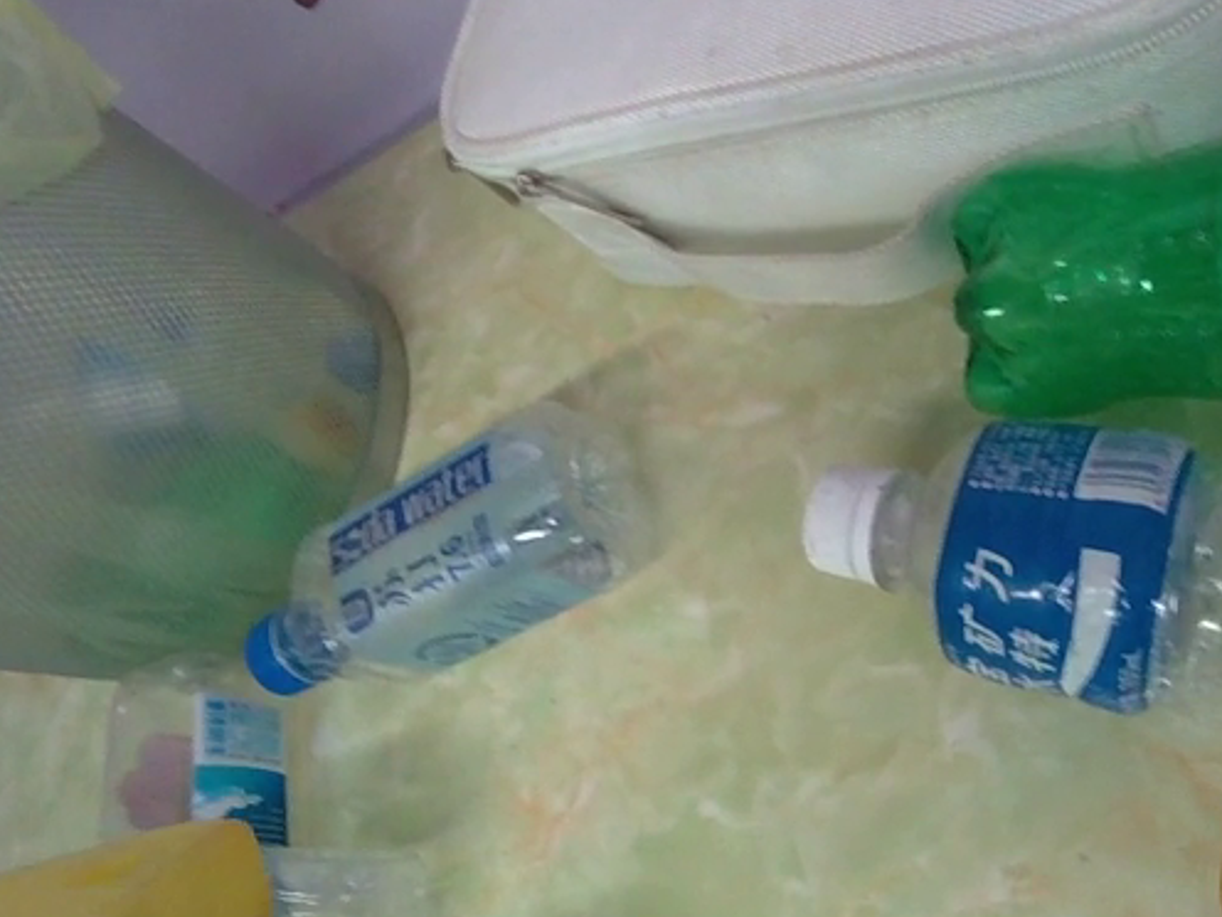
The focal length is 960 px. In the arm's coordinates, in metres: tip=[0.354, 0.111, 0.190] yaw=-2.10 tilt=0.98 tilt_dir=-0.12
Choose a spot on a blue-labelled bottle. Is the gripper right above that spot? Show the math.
Blue-labelled bottle: at (1112, 568)
Spot straight below the gripper: (1115, 887)
Gap right in the image ~ 0.022 m
Gap up in the image ~ 0.058 m
Image right, in the arm's axes = (cos(yaw), sin(yaw)) = (cos(-2.10), sin(-2.10)) = (-0.505, -0.863)
Image up, in the arm's axes = (-sin(yaw), cos(yaw)) = (0.863, -0.505)
Move = gap right * image right + gap up * image up = 0.022 * (-0.505, -0.863) + 0.058 * (0.863, -0.505) = (0.039, -0.048) m
New position = tip + move = (0.354, 0.111) + (0.039, -0.048) = (0.393, 0.063) m
Distance to move = sqrt(0.039**2 + (-0.048)**2) = 0.062 m
Lined up (within 0.02 m)? 0.062 >= 0.02, so no
